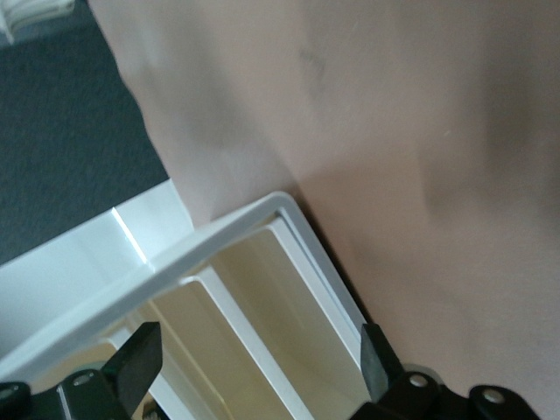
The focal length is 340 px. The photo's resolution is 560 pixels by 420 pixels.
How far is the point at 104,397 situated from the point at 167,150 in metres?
0.511

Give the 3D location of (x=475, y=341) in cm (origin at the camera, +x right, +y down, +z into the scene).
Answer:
(11.1, 7.3, 19.3)

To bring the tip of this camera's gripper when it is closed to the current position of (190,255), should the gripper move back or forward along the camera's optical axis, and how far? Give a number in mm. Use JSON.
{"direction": "forward", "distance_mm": 66}

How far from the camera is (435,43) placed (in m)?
0.125

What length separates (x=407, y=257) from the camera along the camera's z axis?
205 mm

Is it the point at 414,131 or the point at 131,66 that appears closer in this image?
the point at 414,131

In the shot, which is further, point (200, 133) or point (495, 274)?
point (200, 133)

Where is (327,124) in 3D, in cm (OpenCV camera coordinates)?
(2.7, -5.3, 20.0)

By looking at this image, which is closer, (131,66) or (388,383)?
(388,383)

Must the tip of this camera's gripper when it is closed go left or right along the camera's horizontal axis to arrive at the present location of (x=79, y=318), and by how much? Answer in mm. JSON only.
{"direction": "left", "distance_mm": 122}

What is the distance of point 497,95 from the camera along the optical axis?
0.385 feet

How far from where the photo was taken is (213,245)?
0.237m

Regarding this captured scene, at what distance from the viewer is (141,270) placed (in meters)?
0.298

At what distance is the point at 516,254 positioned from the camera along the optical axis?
0.470ft

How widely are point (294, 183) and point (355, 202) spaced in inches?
2.64

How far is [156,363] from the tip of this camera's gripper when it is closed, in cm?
4.8

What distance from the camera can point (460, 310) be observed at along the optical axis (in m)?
0.190

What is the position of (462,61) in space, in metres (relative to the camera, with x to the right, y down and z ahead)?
(0.065, -0.055, 0.121)

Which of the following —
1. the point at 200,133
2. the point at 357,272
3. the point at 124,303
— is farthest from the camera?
the point at 200,133

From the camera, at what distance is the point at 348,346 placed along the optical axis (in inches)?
11.11

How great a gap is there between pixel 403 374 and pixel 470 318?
10.0cm

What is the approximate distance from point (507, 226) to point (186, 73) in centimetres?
30.3

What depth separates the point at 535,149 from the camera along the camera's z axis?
0.117 metres

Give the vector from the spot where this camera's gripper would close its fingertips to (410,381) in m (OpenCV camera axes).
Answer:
(0.051, -0.010, -0.059)

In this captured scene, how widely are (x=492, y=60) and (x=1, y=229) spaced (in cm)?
276.3

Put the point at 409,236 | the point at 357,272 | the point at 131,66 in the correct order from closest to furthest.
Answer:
the point at 409,236 < the point at 357,272 < the point at 131,66
